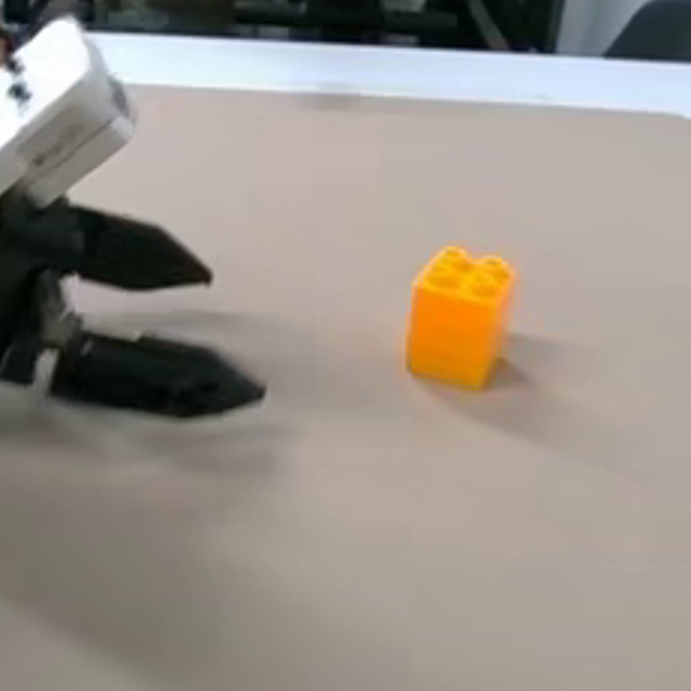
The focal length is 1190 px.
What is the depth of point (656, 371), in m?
0.451
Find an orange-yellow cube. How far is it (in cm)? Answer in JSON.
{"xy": [464, 298], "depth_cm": 41.6}
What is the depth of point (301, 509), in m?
0.374
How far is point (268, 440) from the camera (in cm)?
40.4
